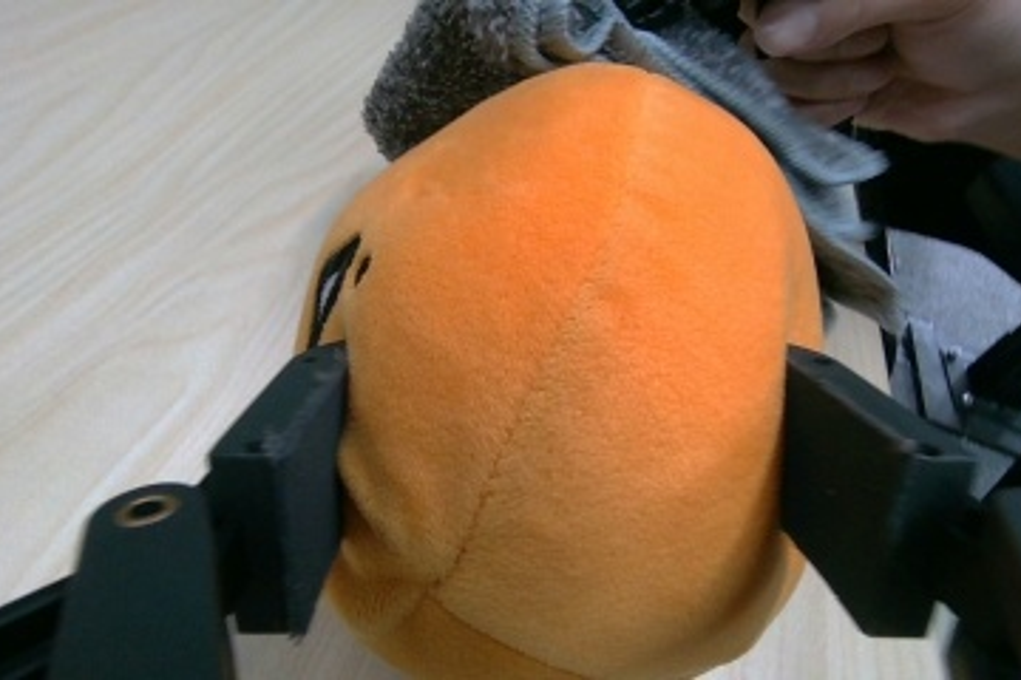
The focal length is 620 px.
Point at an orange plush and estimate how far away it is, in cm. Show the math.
Location: (565, 296)
Edges: (353, 374), (784, 369)
Apparent span = √((784 − 353)² + (374 − 369)²) = 431 px
Real span ≈ 5.9 cm
Distance = focal length × real span ÷ apparent span = 620 × 5.9 ÷ 431 = 8.5 cm
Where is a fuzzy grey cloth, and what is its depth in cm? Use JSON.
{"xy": [477, 43], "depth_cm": 16.1}
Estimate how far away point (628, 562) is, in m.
0.074
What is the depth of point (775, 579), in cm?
8.9
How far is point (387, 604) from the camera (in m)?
0.083
